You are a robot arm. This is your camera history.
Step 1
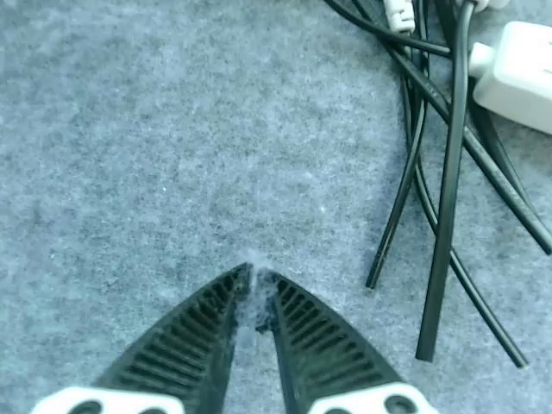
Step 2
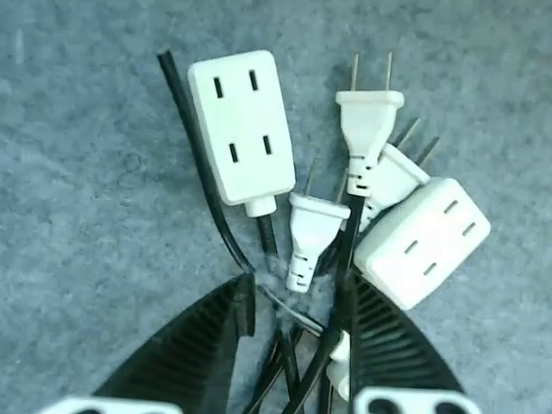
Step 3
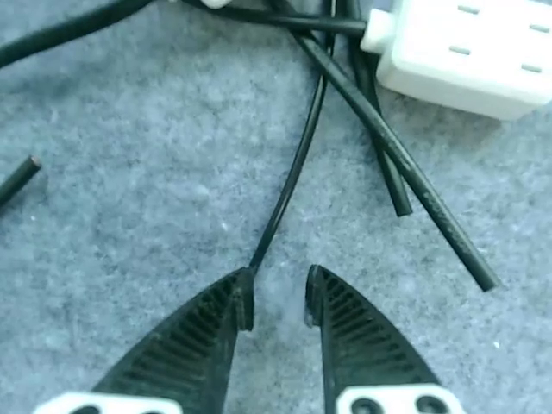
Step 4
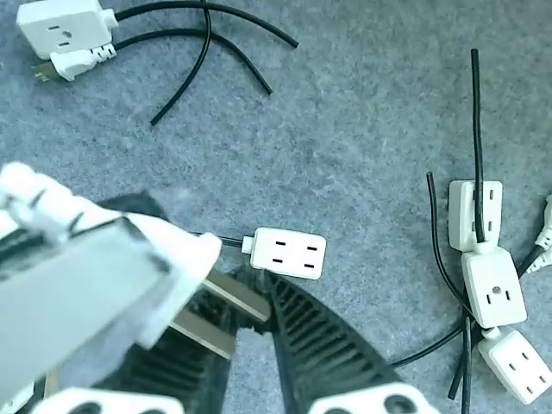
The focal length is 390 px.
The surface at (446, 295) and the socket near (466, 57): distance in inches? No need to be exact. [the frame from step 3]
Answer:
approx. 3 inches
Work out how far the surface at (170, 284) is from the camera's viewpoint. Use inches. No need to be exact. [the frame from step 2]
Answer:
approx. 6 inches
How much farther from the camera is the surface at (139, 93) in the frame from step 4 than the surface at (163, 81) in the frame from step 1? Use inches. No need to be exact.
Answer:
5 inches
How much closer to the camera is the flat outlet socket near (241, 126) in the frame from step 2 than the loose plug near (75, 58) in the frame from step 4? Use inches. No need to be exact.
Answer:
5 inches
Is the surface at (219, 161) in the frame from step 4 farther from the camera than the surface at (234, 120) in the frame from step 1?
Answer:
yes
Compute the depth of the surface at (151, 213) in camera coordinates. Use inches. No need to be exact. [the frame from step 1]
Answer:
approx. 6 inches
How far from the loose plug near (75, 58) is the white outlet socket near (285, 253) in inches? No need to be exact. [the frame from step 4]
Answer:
approx. 7 inches
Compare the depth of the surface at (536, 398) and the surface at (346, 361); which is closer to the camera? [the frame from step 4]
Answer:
the surface at (346, 361)
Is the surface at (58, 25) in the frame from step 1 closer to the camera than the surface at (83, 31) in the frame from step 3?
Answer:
no
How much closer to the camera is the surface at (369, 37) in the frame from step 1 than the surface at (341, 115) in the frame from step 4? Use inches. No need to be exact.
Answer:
5 inches
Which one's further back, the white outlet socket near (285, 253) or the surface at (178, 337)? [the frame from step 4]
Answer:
the white outlet socket near (285, 253)
